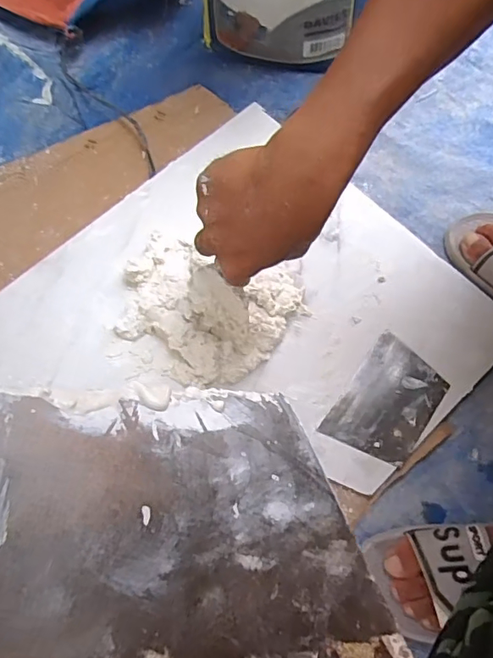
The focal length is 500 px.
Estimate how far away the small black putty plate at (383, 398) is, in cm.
57.3
